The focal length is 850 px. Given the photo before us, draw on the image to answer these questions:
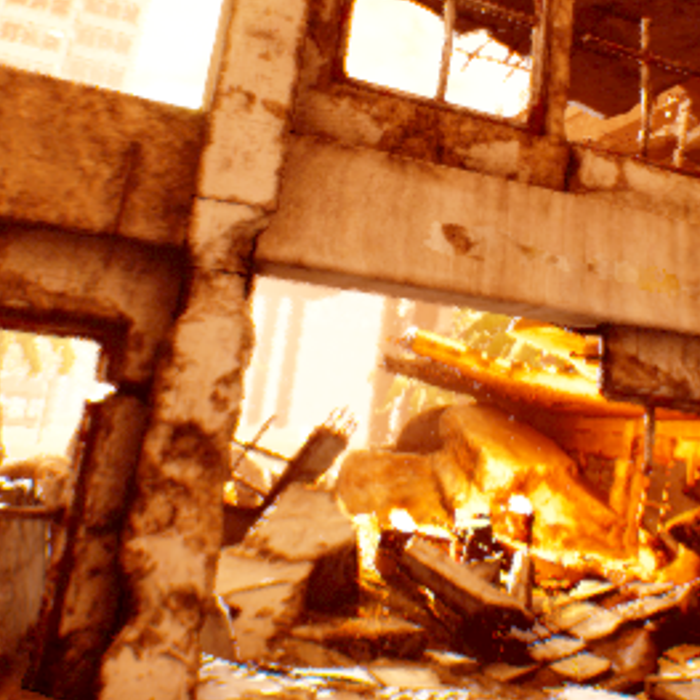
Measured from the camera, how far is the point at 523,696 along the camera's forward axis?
6.52m

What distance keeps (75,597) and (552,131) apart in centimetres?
335

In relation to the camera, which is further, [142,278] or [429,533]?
[429,533]

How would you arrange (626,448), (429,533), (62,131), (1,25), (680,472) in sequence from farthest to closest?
(1,25) > (680,472) > (626,448) > (429,533) > (62,131)

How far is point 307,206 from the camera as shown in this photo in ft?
14.1

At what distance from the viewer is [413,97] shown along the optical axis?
467 centimetres

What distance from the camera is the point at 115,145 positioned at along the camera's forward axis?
4034 mm

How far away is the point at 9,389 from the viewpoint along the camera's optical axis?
69.7 metres

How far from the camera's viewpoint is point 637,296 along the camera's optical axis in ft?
16.0

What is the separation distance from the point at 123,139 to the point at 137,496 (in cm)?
158

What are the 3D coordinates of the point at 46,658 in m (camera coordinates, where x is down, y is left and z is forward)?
(1.19, 1.21, 4.10)

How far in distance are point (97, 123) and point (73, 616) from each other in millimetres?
2104

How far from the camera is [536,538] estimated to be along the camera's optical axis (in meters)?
16.5

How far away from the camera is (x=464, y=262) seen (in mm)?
4548

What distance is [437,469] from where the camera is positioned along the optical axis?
60.1 ft

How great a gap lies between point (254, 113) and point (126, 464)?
5.57 ft

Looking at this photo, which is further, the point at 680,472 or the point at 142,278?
the point at 680,472

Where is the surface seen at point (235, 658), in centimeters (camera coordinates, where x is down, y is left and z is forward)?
(203, 73, 674)

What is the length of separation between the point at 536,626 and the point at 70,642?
21.5ft

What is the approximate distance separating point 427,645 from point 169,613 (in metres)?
4.98

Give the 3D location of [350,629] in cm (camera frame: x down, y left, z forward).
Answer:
(231, -7, 823)

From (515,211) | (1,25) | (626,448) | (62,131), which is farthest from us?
(1,25)
